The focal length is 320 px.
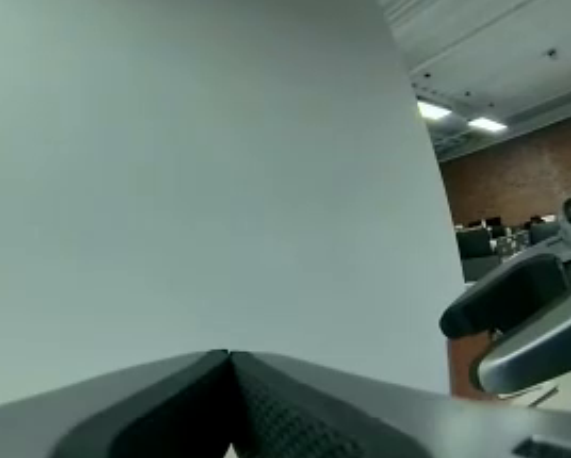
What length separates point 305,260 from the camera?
36.37 inches

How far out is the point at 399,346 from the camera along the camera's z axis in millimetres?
1154

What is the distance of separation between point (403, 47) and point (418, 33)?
203 mm

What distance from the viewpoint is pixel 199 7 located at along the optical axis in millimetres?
822

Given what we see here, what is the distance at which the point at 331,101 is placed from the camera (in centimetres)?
112.0

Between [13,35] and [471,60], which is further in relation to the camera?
[471,60]

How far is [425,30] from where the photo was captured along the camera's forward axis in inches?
85.83

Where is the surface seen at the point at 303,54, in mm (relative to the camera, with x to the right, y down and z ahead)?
(81, -631, 1074)

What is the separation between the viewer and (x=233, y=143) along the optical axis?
82.3cm

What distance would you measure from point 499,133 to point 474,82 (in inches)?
87.37

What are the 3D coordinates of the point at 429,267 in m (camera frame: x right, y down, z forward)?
(0.621, 0.170, 1.371)

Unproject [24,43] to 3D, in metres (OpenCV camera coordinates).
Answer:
(-0.579, -0.416, 0.507)

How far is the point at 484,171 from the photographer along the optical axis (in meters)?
5.45

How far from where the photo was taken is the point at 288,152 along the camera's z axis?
3.096ft

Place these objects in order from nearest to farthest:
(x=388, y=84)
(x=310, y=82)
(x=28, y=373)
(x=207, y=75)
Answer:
1. (x=28, y=373)
2. (x=207, y=75)
3. (x=310, y=82)
4. (x=388, y=84)

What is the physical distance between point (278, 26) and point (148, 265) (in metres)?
0.93

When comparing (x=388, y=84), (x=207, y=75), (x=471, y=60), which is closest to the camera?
(x=207, y=75)

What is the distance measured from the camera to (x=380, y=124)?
1.30m

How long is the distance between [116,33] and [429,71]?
122.29 inches

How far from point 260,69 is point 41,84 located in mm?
639

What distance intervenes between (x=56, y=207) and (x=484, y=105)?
17.554 ft

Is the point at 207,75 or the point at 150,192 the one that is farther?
the point at 207,75

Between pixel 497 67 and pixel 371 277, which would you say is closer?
pixel 371 277
